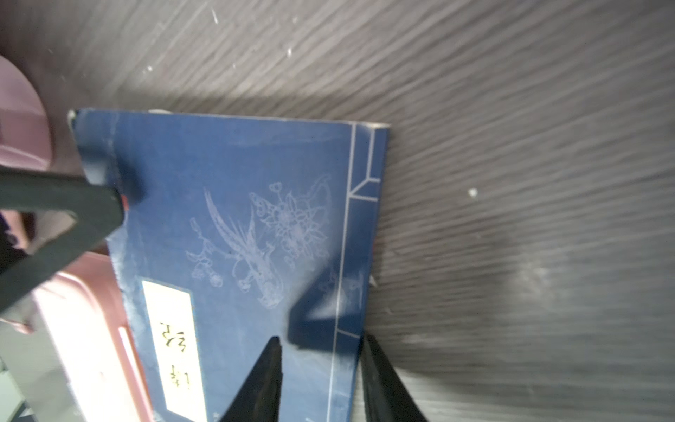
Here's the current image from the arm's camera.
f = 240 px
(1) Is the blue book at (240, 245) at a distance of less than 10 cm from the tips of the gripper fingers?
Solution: Yes.
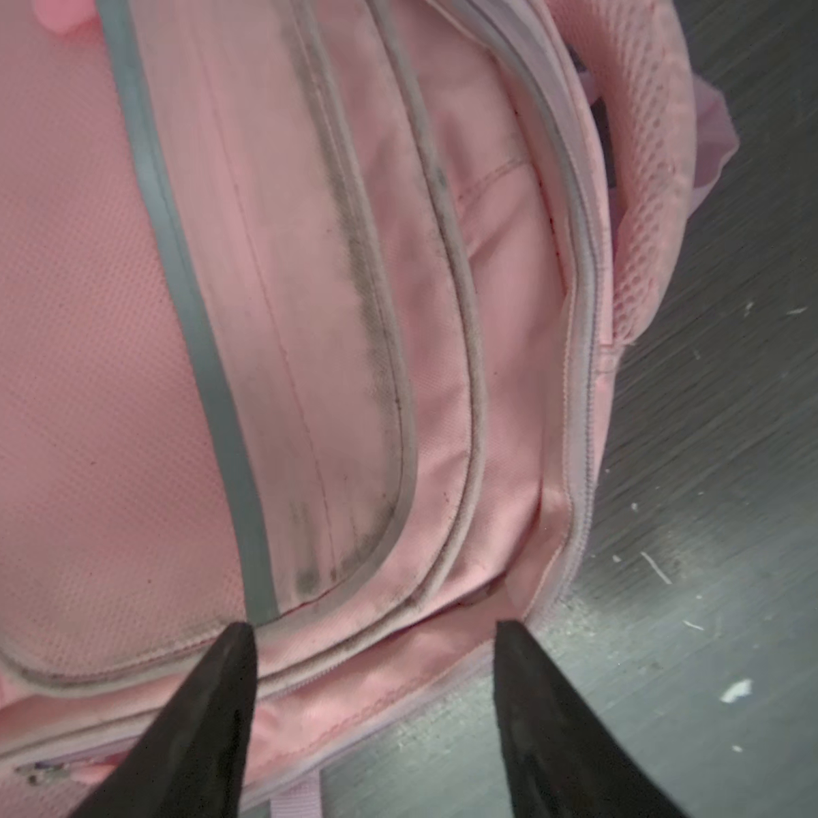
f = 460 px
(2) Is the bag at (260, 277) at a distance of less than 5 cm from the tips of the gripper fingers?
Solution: No.
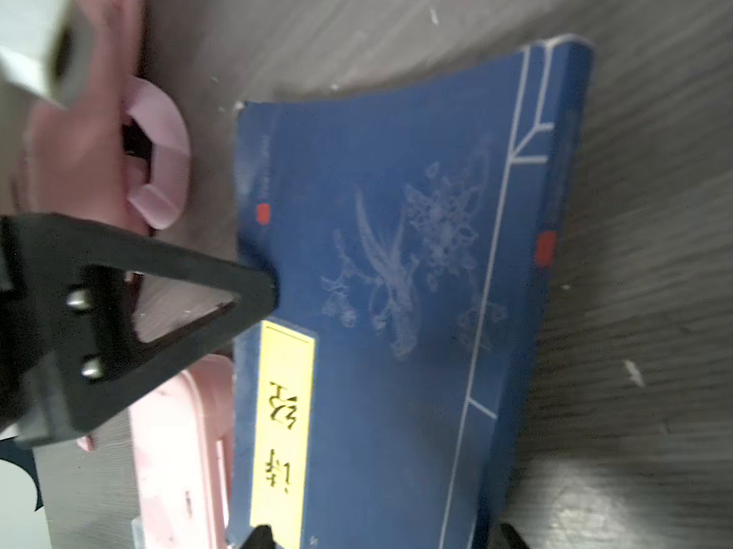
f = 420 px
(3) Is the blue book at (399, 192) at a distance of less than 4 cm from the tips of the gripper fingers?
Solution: No.
